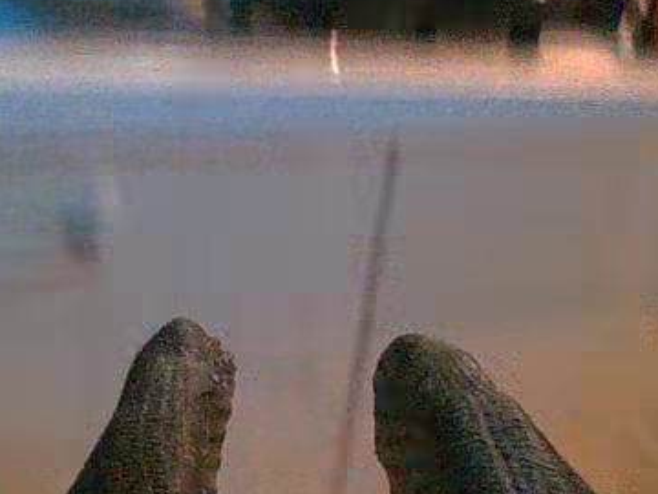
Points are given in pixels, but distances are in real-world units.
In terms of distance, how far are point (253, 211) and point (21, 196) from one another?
0.397 feet

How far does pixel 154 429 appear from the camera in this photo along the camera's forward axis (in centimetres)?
7.2

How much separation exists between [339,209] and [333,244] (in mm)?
22

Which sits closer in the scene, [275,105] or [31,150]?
[31,150]

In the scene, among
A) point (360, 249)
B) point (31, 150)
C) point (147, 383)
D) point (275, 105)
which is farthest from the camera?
point (360, 249)

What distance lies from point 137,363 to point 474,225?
0.406m

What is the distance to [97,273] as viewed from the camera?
0.364 metres

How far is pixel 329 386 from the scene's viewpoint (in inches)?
18.77

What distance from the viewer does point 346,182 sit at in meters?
0.418

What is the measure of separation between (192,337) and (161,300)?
0.307 metres

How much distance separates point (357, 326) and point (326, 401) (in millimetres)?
56

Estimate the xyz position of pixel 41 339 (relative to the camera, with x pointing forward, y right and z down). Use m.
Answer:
(0.364, -0.149, 0.047)

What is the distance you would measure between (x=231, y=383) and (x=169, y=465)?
3.1cm

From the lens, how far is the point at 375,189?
1.412 feet

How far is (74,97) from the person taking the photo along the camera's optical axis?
0.325 m

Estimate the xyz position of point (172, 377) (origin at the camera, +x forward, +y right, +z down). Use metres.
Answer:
(0.082, -0.018, 0.015)

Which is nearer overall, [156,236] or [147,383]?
[147,383]

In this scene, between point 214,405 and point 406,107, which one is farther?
point 406,107

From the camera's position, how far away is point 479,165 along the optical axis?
458mm

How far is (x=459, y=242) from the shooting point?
0.476 meters

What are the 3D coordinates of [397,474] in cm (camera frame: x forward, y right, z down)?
(8.7, 0.8, 2.7)

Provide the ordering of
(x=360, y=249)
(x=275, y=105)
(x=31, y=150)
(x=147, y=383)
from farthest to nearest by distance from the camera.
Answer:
(x=360, y=249)
(x=275, y=105)
(x=31, y=150)
(x=147, y=383)

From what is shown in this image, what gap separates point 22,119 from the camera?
318mm
